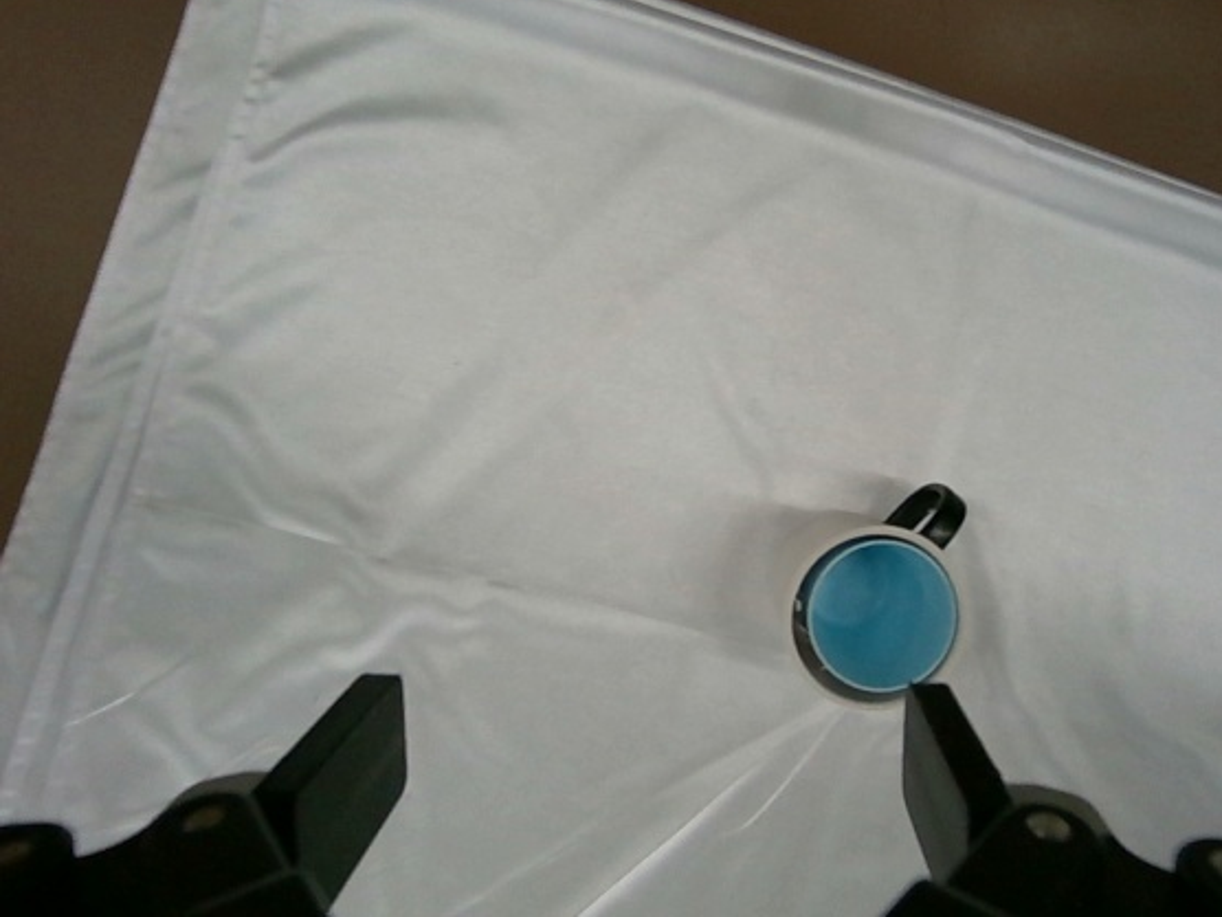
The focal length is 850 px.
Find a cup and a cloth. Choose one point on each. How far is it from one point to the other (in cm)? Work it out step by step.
Cup: pixel (871, 588), depth ≈ 44.6 cm
Cloth: pixel (530, 284), depth ≈ 50.0 cm
Difference across the image ≈ 25.2 cm
Depth difference = 50.0 - 44.6 = 5.4 cm
Straight-line distance = √(difference across the image² + depth difference²) = √(25.2² + 5.4²) = 25.8 cm
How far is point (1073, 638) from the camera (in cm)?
51.7
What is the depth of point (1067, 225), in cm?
51.5
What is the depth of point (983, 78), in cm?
51.3
